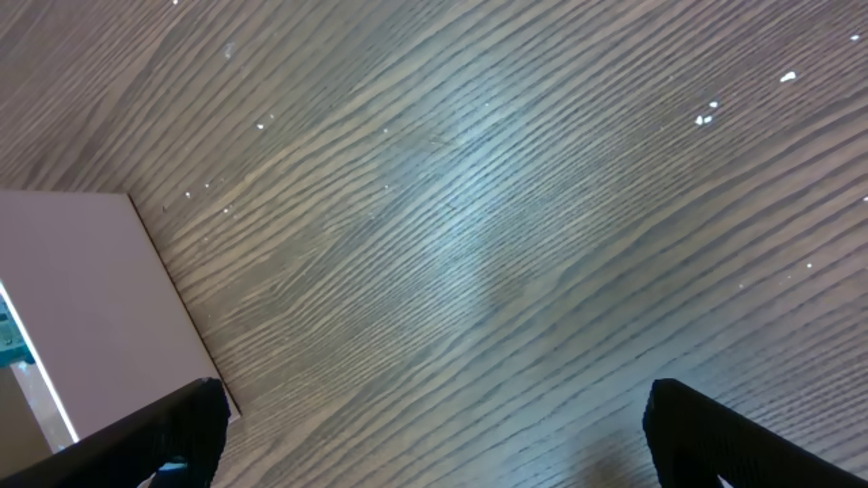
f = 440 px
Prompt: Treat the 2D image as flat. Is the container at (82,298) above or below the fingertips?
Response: above

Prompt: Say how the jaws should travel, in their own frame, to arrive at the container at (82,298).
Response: left by 20.4 centimetres, down by 6.5 centimetres, forward by 14.4 centimetres

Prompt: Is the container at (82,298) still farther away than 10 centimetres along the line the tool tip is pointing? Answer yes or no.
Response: yes

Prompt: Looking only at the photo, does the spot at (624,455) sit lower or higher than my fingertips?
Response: lower

